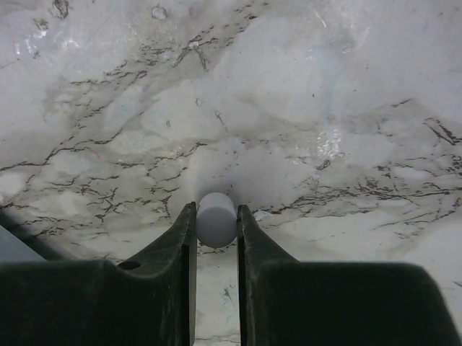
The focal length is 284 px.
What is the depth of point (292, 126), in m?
0.14
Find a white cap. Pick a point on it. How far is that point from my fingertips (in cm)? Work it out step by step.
Where the fingertips would meet: pixel (222, 212), depth ≈ 14.9 cm
White cap: pixel (217, 209), depth ≈ 13.0 cm
Ahead = object depth - fingertip depth = 13.0 - 14.9 = -1.9 cm
Right of the fingertips ≈ -0.1 cm
Down from the fingertips ≈ -0.4 cm
Total distance = sqrt(ahead^2 + right^2 + down^2) = sqrt((-1.9)^2 + (-0.1)^2 + (-0.4)^2) = 1.9 cm
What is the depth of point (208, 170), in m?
0.15
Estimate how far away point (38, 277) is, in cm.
3.3
